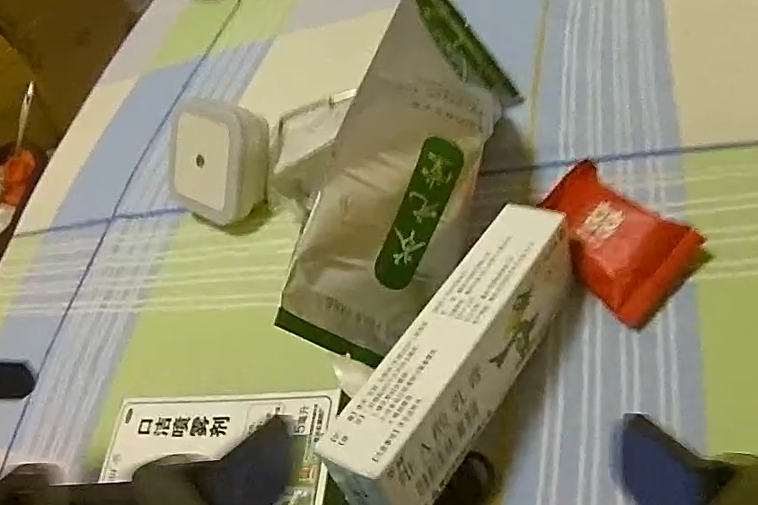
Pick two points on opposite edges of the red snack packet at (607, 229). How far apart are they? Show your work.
Actual size ≈ 6.9 cm
Opposite edges: (556, 182), (674, 291)
Size in pixels = sqrt((674 - 556)^2 + (291 - 182)^2) = 161 px
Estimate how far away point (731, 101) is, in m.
0.312
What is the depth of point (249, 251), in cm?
35.9
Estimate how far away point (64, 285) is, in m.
0.401
